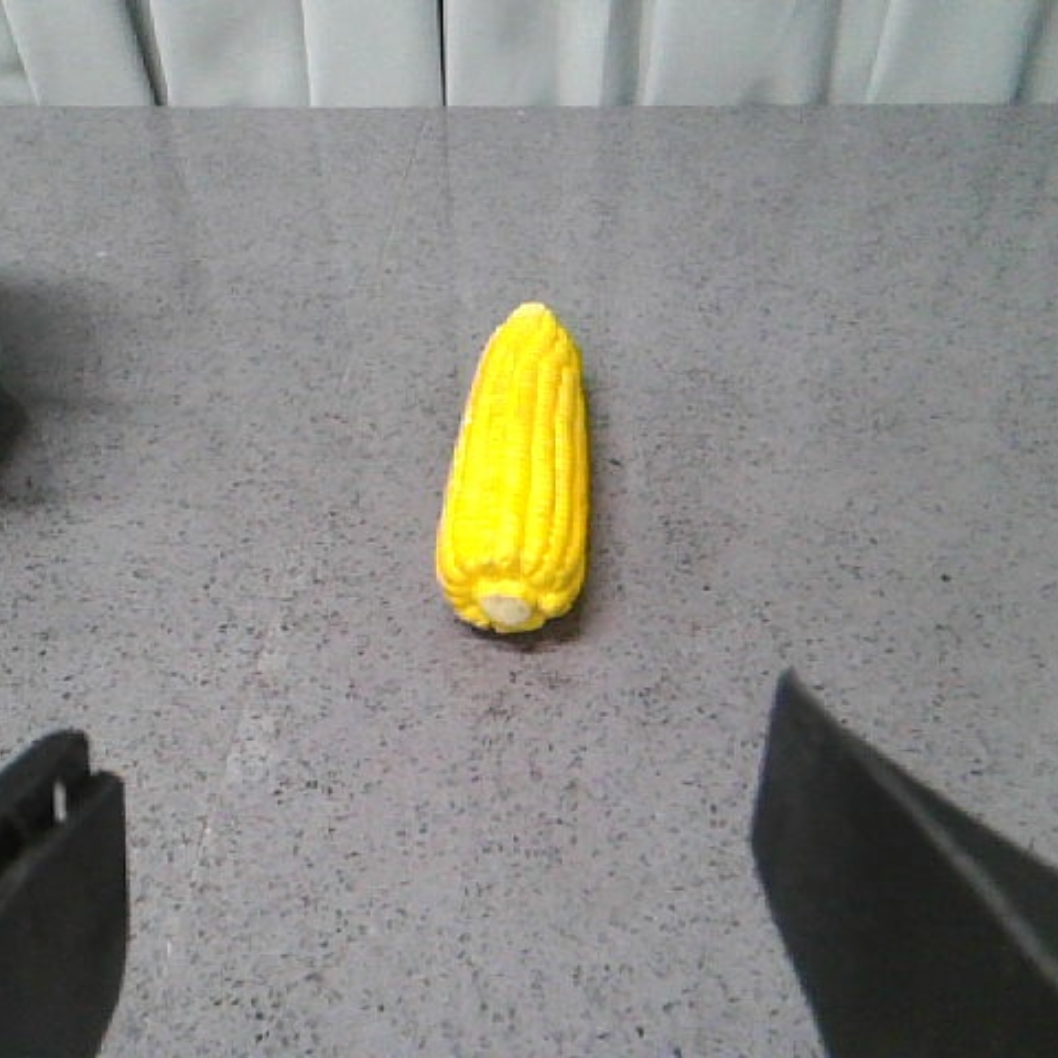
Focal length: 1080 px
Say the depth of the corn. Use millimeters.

I'd estimate 375 millimeters.

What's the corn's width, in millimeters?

51 millimeters or so.

